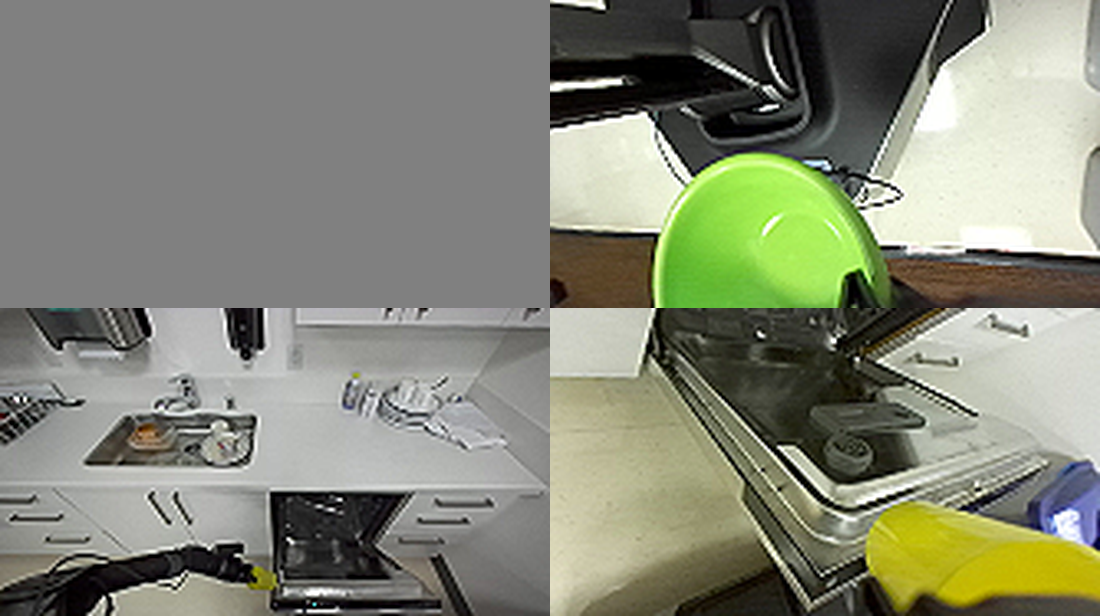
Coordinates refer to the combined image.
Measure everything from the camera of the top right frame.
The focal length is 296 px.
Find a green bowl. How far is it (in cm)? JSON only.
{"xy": [764, 241], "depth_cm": 18.1}
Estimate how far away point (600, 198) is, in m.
1.44
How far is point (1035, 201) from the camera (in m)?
0.65
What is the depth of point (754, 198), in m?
0.17
